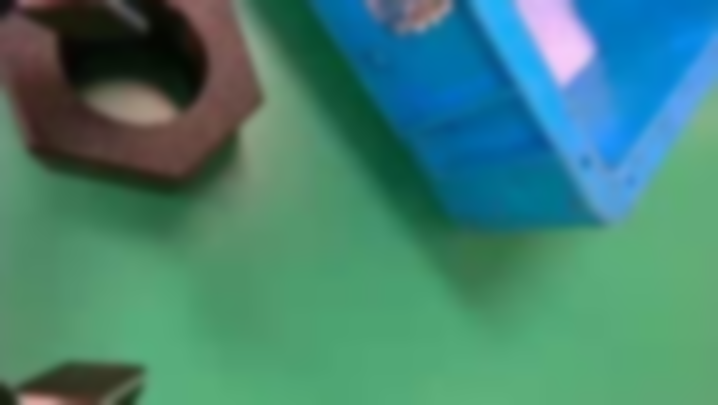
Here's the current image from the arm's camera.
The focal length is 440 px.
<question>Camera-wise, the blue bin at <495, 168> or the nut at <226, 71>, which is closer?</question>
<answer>nut</answer>
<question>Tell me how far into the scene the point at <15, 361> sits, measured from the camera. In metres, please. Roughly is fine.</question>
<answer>0.17</answer>
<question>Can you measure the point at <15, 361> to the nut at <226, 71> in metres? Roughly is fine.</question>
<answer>0.15</answer>
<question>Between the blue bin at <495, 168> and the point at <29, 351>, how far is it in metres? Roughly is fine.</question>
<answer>0.22</answer>
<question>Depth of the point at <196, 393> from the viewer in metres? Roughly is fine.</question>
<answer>0.21</answer>
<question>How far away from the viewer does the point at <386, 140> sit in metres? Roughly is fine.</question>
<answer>0.27</answer>
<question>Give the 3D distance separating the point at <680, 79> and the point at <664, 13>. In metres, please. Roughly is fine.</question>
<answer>0.10</answer>
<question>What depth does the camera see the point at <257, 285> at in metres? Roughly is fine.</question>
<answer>0.22</answer>
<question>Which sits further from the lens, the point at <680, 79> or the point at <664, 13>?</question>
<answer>point at <664, 13></answer>
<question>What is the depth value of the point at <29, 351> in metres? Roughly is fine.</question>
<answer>0.18</answer>
